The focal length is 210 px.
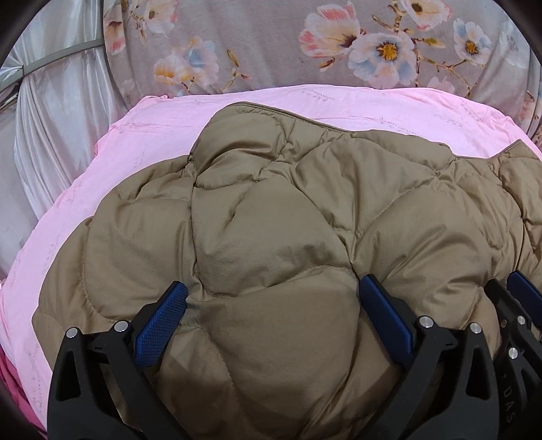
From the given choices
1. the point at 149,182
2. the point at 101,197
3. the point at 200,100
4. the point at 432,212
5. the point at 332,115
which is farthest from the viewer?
the point at 200,100

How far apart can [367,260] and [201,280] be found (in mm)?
88

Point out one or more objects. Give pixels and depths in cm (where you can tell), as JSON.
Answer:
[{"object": "tan quilted puffer jacket", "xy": [271, 210], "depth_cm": 11.1}, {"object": "pale satin curtain", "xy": [50, 118]}, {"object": "grey floral fabric", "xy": [304, 44], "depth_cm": 42.0}, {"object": "pink sheet", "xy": [142, 135], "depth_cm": 43.6}]

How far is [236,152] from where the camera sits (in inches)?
5.76

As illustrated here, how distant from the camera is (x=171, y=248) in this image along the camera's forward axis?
0.339 feet

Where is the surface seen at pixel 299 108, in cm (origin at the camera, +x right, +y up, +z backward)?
(6.2, 24.1, -40.3)

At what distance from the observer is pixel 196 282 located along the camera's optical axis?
0.336ft

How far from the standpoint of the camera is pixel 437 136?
0.894 feet

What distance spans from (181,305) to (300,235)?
71mm

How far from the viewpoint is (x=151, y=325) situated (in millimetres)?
66

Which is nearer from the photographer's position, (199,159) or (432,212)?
(432,212)

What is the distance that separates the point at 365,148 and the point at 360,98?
1.260 ft

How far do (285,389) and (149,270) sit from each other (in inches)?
3.47

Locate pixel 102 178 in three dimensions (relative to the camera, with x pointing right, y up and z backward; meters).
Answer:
(-0.377, 0.091, -0.349)

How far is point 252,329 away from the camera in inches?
3.19

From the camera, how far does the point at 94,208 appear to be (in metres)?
0.267

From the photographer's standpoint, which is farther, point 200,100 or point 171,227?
point 200,100

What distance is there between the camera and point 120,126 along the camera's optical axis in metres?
0.469
